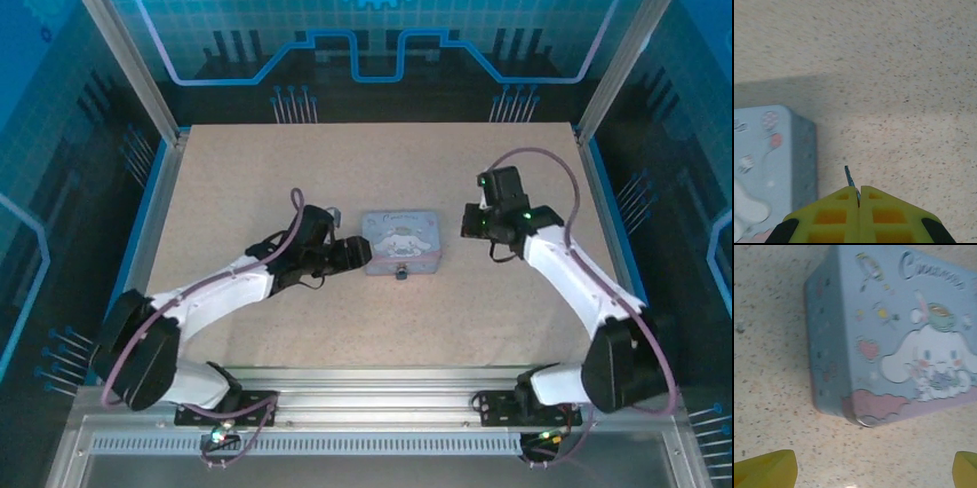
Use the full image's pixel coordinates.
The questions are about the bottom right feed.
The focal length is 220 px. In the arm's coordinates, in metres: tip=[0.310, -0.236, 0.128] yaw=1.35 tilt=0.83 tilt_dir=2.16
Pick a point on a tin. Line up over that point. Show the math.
Tin: at (917, 330)
Spot straight below the gripper: (792, 431)
Gap right in the image ≈ 0.066 m
Gap up in the image ≈ 0.079 m
Image right, in the arm's axes = (cos(yaw), sin(yaw)) = (cos(1.35), sin(1.35)) = (0.219, 0.976)
Image up, in the arm's axes = (-sin(yaw), cos(yaw)) = (-0.976, 0.219)
Move = gap right × image right + gap up × image up = 0.066 × (0.219, 0.976) + 0.079 × (-0.976, 0.219) = (-0.063, 0.082) m
New position = tip + move = (0.310, -0.236) + (-0.063, 0.082) = (0.247, -0.154) m
Distance to move = √((-0.063)² + 0.082²) = 0.103 m
Already lined up (within 0.02 m)? 0.103 ≥ 0.02, so no
